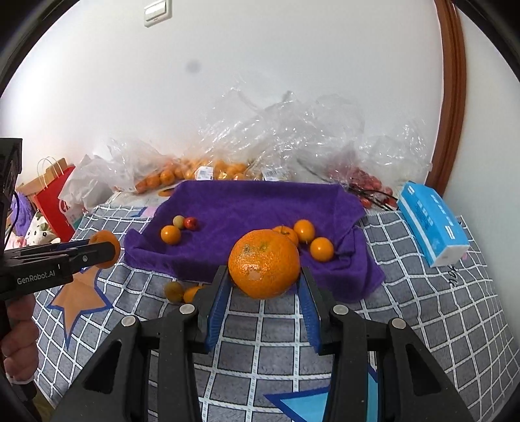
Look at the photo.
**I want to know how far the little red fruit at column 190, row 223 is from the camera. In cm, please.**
31.9 cm

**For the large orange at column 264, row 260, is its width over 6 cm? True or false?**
false

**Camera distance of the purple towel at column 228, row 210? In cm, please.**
37.1 cm

